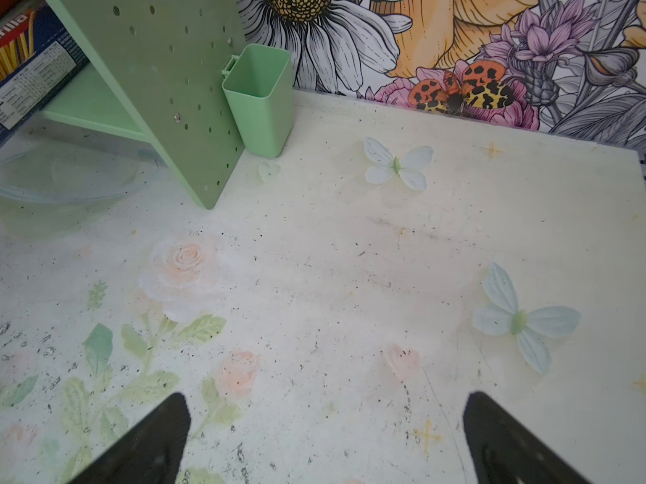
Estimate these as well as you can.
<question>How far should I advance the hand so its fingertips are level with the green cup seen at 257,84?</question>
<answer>Roughly 15.2 inches.</answer>
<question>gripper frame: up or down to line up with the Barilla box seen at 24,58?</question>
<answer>Up.</answer>
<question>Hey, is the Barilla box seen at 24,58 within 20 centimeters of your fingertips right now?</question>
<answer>Nope.</answer>
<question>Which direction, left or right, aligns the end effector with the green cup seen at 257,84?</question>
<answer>Left.</answer>
